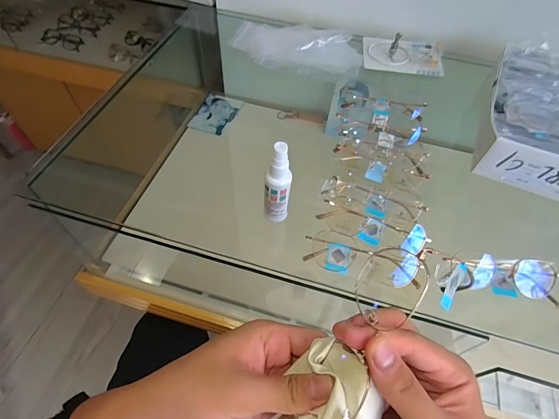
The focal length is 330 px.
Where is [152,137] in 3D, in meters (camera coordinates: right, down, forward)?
(-0.310, -0.175, 0.808)

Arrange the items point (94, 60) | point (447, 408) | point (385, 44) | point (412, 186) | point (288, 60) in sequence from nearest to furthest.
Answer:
1. point (447, 408)
2. point (412, 186)
3. point (288, 60)
4. point (385, 44)
5. point (94, 60)

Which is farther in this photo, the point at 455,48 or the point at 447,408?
the point at 455,48

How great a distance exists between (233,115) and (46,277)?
1000mm

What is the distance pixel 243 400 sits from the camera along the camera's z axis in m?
0.205

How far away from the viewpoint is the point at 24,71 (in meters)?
1.385

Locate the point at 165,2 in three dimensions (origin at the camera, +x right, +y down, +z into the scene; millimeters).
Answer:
(-264, -481, 773)

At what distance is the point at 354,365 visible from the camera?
211 mm

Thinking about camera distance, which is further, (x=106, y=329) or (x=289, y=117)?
(x=106, y=329)

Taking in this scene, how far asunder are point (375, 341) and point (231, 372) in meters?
0.091

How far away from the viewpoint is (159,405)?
20.4 centimetres

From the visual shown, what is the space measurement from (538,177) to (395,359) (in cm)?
38.1

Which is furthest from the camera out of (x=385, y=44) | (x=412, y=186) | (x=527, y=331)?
(x=527, y=331)

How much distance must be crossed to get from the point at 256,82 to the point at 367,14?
457 millimetres

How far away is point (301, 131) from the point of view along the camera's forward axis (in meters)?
0.816

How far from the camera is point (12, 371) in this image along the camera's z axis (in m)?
1.095

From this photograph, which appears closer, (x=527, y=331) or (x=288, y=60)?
(x=288, y=60)

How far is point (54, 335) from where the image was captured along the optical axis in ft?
3.812

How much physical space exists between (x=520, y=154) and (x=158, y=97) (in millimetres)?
716

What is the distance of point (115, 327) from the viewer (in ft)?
3.877

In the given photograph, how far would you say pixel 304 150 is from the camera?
0.784 meters

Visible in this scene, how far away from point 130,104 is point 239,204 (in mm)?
329

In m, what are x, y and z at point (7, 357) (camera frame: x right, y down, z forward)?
(-0.903, 0.492, 1.105)
